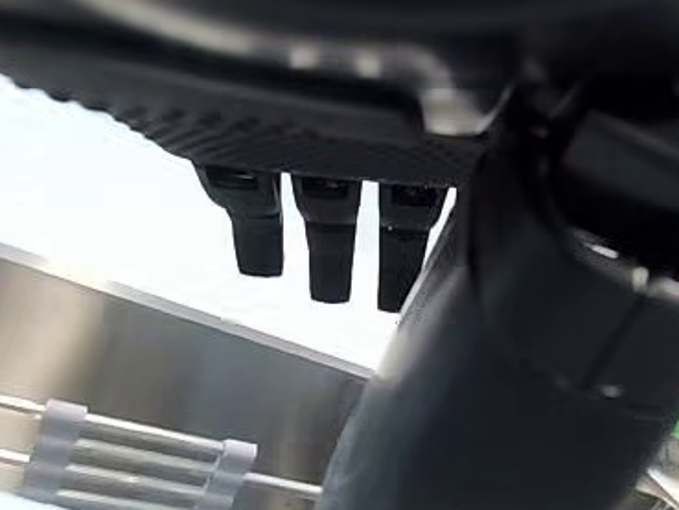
Q1. Between point (453, 488) and point (63, 350), which is nearer the lens?
(A) point (63, 350)
(B) point (453, 488)
A1. (B)

Q2. From this vantage point, how far off is point (221, 183)?
(A) 18 cm
(B) 9 cm
(C) 13 cm
(D) 26 cm
A2. (C)

Q3. Range to point (425, 0)?
(A) 2 cm
(B) 5 cm
A3. (B)

Q4. Could you check which is nearer to the camera, point (188, 151) or point (484, 164)?
(A) point (188, 151)
(B) point (484, 164)
A4. (B)

